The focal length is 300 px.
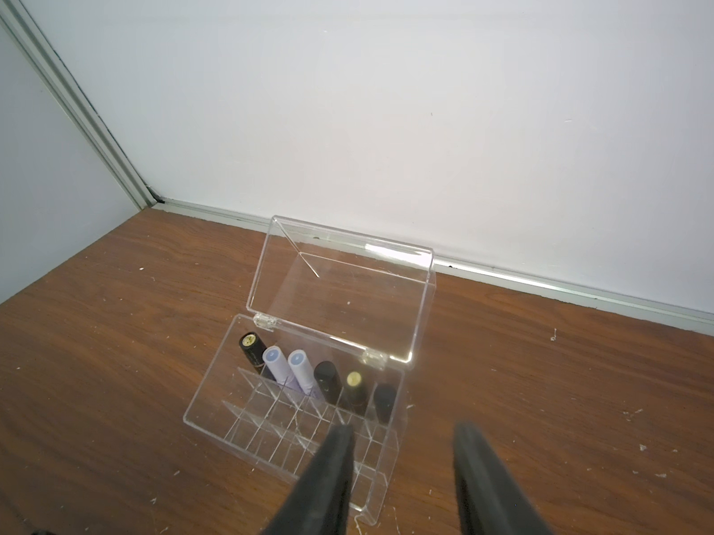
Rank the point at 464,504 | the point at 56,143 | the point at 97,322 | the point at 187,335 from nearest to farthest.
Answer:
the point at 464,504
the point at 187,335
the point at 97,322
the point at 56,143

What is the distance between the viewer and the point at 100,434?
0.368 meters

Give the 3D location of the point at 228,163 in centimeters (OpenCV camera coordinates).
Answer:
(-22.2, -17.2, 55.7)

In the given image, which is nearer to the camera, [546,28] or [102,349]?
[546,28]

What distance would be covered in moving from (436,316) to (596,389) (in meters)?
0.196

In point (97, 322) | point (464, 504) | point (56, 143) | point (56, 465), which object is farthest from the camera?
point (56, 143)

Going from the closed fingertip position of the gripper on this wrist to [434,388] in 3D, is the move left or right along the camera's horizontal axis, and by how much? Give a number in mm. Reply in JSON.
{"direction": "right", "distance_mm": 80}

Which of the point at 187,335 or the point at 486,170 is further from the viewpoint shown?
the point at 187,335

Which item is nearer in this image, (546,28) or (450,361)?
(546,28)

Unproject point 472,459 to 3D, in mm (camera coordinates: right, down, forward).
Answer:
(29, 45, 73)

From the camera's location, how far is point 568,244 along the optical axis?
36.0cm

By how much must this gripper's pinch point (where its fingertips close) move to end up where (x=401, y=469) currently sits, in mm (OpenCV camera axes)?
(34, 134, 194)

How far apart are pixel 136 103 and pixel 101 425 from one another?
1.562 ft

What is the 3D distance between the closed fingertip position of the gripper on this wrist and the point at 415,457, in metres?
0.241

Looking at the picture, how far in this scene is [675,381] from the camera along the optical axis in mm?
298

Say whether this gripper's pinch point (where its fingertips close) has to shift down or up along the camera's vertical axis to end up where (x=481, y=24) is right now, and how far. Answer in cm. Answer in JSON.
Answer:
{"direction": "up", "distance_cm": 26.6}

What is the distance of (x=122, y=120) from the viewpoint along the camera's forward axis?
60.5 cm

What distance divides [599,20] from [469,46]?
0.108 meters

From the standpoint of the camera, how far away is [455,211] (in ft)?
1.346

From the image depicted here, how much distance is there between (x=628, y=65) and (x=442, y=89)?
16.7 cm

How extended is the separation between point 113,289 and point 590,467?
27.52 inches

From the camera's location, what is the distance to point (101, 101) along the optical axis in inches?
23.38

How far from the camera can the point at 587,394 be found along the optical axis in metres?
0.305

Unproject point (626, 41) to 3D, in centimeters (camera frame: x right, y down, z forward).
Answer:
(22.9, -18.0, 22.9)

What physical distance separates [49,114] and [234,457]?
2.062ft

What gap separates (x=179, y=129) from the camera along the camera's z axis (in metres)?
0.555

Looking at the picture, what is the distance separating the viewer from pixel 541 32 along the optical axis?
25.3cm
